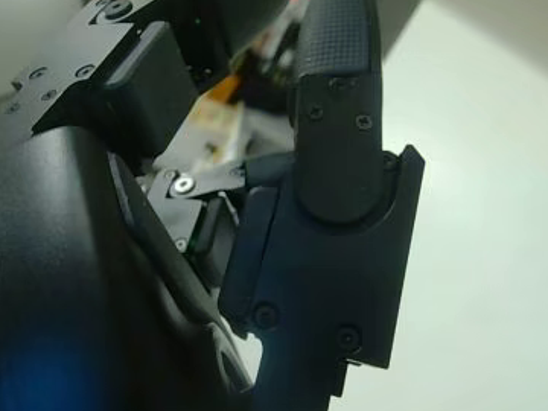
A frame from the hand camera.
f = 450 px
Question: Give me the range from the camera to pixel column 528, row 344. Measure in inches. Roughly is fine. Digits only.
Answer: 8

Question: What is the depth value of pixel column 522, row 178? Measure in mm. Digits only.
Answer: 267

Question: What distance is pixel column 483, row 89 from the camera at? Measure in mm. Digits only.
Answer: 349

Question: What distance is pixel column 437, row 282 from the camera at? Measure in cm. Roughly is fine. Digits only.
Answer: 30

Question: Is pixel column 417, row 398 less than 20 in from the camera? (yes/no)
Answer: yes

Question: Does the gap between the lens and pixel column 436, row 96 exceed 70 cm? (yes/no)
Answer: no

